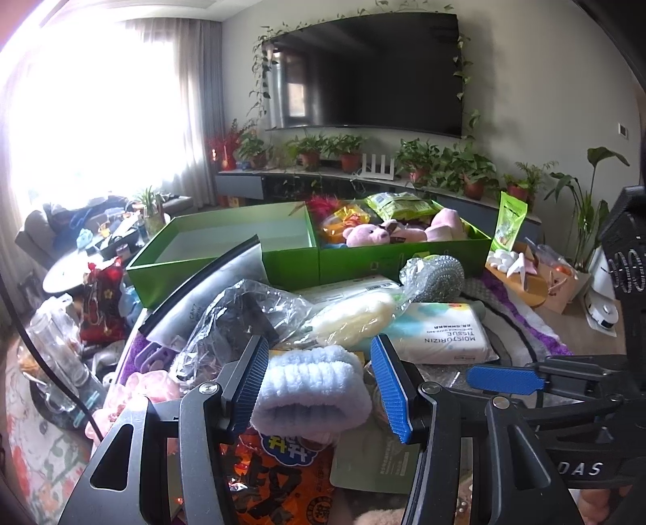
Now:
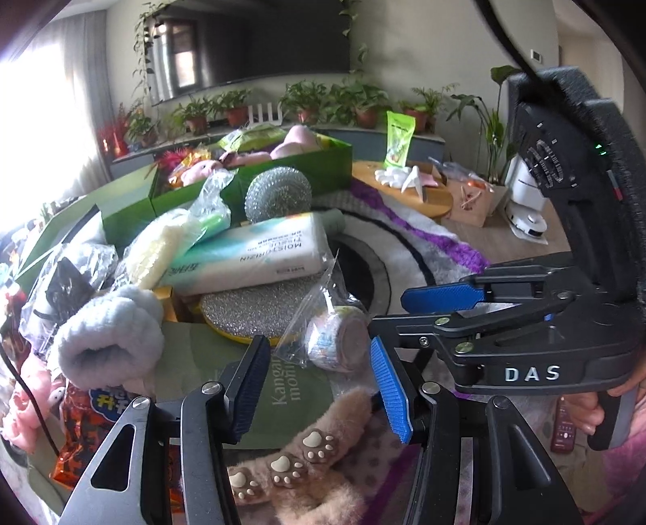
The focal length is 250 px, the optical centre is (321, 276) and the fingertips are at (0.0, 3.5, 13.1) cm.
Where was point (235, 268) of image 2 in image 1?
[422, 348]
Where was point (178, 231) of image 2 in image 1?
[388, 308]
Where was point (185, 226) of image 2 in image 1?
[392, 304]
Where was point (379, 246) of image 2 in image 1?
[507, 341]
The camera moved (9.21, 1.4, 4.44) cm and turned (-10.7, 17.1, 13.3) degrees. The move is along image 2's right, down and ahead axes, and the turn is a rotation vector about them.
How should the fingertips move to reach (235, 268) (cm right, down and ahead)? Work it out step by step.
In image 1: (422, 348)
Lens distortion: too large to triangulate
Depth by eye ~ 17.2 cm
Right of the camera ~ -6.2 cm
Down from the camera ~ -0.5 cm
From the fingertips = (right, down, depth) - fingertips = (-6.2, -0.5, 17.2) - (0.0, 3.5, 13.1) = (-6.2, -4.0, 4.1) cm
Is that point where the fingertips would close? no
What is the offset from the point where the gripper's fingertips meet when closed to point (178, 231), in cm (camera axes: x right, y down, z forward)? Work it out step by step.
In image 1: (388, 308)
Lens distortion: too large to triangulate
Depth by eye ~ 14.2 cm
Right of the camera ~ -9.3 cm
Down from the camera ~ -2.9 cm
From the fingertips = (right, down, depth) - fingertips = (-9.3, -2.9, 14.2) - (0.0, 3.5, 13.1) = (-9.3, -6.4, 1.1) cm
Is that point where the fingertips would close? no
